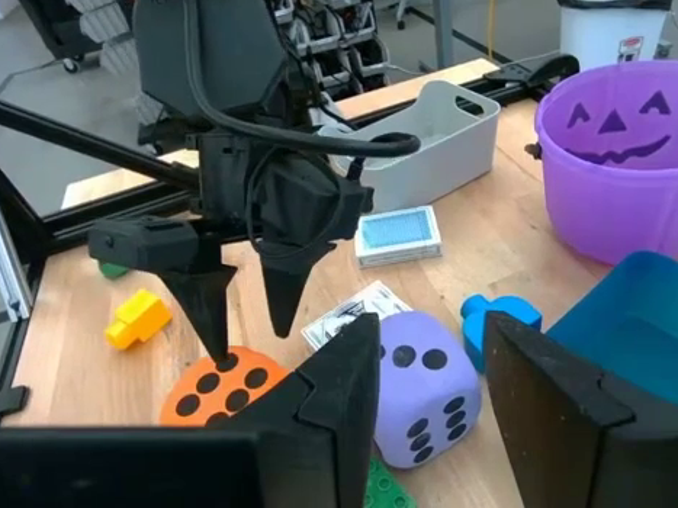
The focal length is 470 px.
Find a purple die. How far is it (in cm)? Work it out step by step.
Location: (429, 386)
Edge pixels: (425, 460), (432, 318)
Span in the image = √((432 − 425)² + (460 − 318)²) = 142 px
Physical span ≈ 9.9 cm
Distance = focal length × physical span / span in the image = 470 × 9.9 / 142 = 32.8 cm
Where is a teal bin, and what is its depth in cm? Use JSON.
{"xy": [670, 328], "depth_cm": 38.8}
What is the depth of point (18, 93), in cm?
360.0
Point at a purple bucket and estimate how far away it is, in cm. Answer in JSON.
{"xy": [651, 125], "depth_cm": 48.1}
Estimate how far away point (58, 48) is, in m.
3.50
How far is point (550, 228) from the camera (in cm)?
50.5
